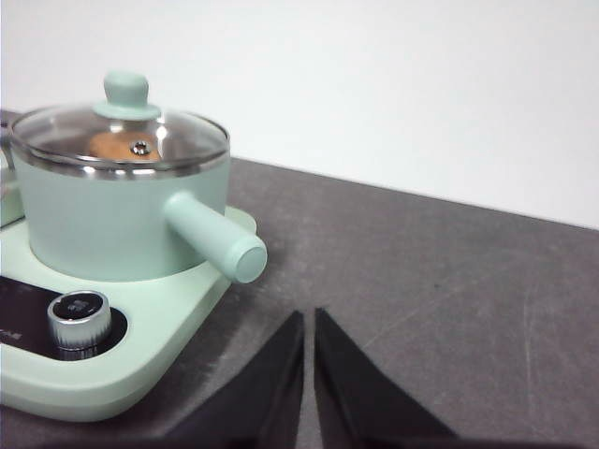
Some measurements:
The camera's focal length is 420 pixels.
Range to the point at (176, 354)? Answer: 285 mm
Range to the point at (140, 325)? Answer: 273 mm
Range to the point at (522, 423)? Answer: 316 mm
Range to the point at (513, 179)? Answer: 689 mm
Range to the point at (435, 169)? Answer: 711 mm
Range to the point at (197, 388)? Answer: 302 mm
